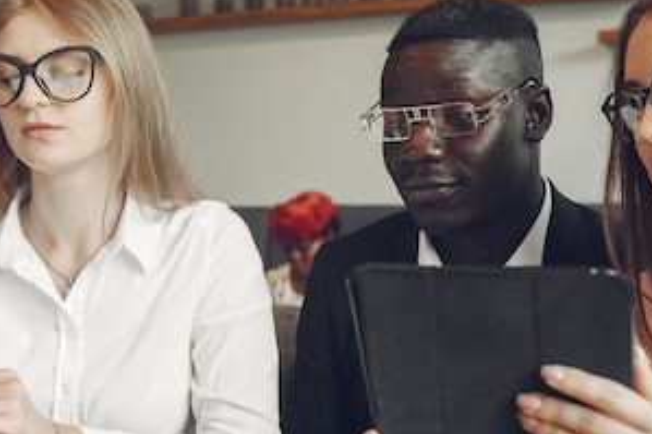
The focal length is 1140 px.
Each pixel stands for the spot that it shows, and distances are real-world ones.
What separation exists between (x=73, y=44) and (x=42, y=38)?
4 centimetres

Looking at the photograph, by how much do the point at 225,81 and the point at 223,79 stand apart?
0.8 inches

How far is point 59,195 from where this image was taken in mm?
1682

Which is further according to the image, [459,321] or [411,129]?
[411,129]

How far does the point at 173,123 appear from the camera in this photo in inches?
69.1

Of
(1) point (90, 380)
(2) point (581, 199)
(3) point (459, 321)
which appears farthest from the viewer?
(2) point (581, 199)

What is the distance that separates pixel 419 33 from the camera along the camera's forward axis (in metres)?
1.80

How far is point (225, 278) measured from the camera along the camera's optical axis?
164 cm

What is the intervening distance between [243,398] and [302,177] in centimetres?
460

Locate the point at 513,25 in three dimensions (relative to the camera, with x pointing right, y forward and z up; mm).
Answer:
(294, 1847, 301)

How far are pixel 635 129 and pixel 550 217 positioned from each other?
1.78ft

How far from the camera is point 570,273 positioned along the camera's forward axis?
74cm

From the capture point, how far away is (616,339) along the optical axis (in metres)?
0.75

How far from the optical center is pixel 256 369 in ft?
5.14

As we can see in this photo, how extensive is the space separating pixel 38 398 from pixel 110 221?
29 cm

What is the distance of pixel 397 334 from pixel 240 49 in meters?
5.64

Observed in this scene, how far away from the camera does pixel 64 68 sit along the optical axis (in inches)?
63.4

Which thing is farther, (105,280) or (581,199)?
(581,199)

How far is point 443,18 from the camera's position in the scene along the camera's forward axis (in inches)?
70.2

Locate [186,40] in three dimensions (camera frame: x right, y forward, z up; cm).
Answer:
(-78, 646, 99)

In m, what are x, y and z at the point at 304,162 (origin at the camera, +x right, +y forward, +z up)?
(-0.12, 6.11, 0.29)

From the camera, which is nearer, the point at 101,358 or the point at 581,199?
the point at 101,358

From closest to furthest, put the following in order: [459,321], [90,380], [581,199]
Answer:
[459,321], [90,380], [581,199]
